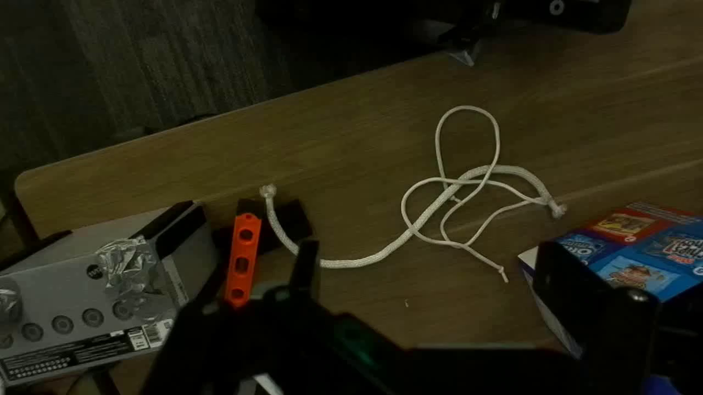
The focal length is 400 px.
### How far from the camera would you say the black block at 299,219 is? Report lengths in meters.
Approximately 0.67 meters.

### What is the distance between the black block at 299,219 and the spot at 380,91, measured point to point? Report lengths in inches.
Approximately 10 inches.

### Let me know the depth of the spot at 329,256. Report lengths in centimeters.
Approximately 70 centimeters.

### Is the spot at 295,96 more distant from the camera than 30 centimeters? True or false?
True.

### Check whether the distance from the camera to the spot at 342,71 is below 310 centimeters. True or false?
True.

